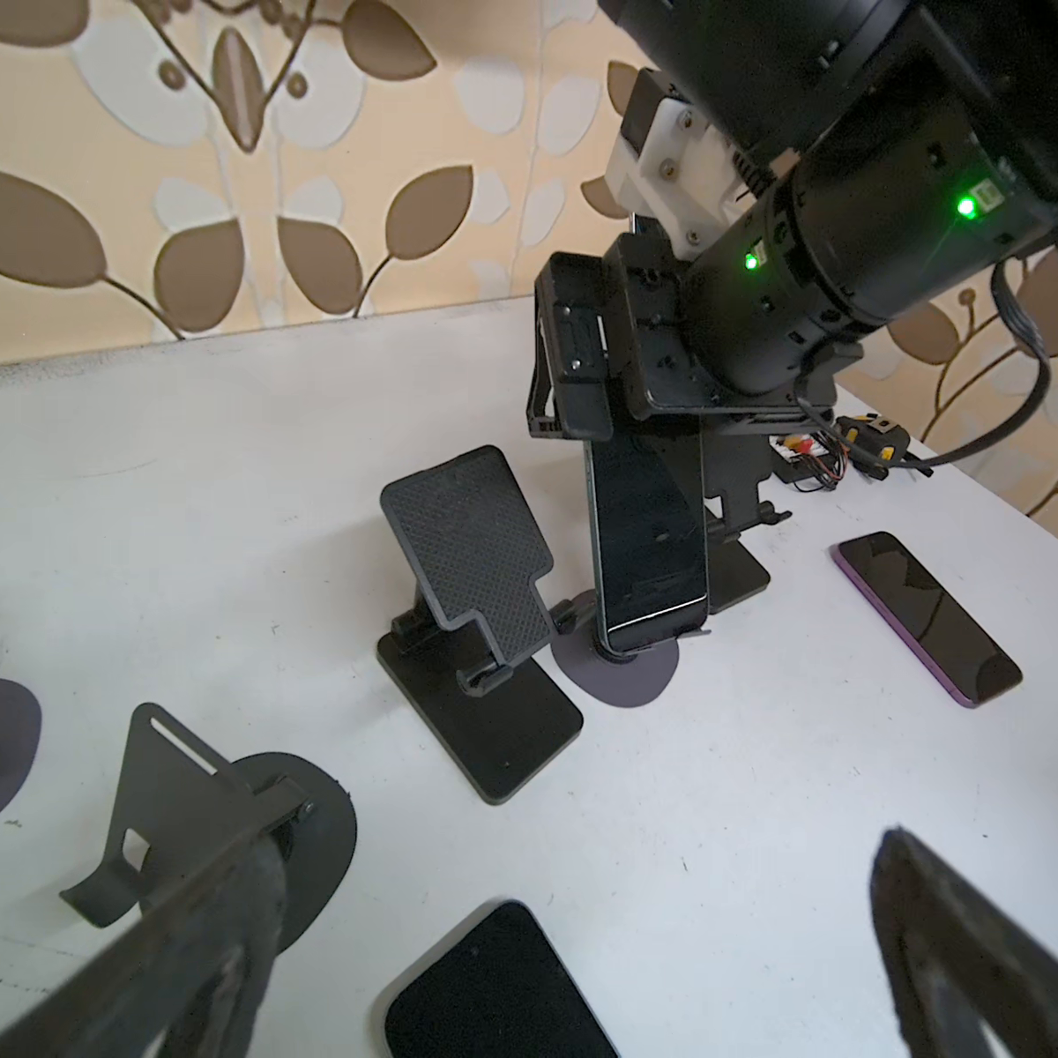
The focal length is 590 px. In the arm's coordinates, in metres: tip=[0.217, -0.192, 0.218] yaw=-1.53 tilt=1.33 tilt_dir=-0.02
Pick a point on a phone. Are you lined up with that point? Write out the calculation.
Phone: at (650, 540)
Going straight down, the gripper lands: below the image
Gap right in the image: about 0.066 m
Gap up in the image: about 0.197 m
Image right, in the arm's axes = (cos(yaw), sin(yaw)) = (cos(-1.53), sin(-1.53)) = (0.041, -0.999)
Image up, in the arm's axes = (-sin(yaw), cos(yaw)) = (0.999, 0.041)
Move = gap right * image right + gap up * image up = 0.066 * (0.041, -0.999) + 0.197 * (0.999, 0.041) = (0.200, -0.058) m
Target = tip + move = (0.217, -0.192) + (0.200, -0.058) = (0.417, -0.250) m
Length of the move = sqrt(0.200^2 + (-0.058)^2) = 0.208 m
Lined up (within 0.02 m)? 0.208 >= 0.02, so no
